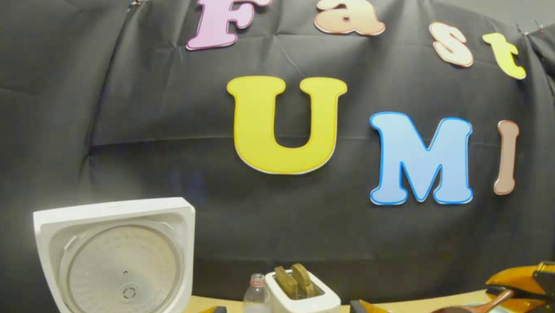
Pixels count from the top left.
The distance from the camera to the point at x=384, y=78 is 786 millimetres.
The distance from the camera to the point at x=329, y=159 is 773 millimetres.
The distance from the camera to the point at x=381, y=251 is 734 millimetres.
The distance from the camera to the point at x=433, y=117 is 760 millimetres.
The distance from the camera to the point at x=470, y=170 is 730 millimetres.
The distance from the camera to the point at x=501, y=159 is 717 millimetres.
